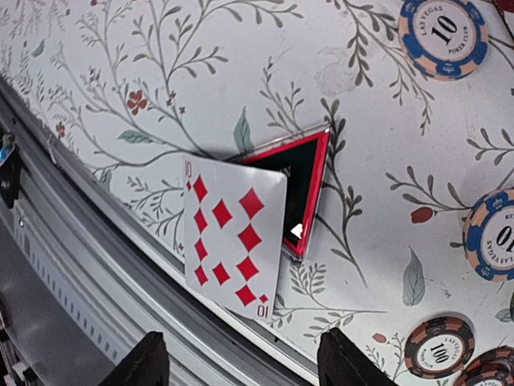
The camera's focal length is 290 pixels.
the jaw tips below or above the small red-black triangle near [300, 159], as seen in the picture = below
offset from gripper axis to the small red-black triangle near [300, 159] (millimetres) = right 26, then up 46
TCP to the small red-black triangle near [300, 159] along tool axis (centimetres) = 6.1
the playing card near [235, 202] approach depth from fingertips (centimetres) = 6.3
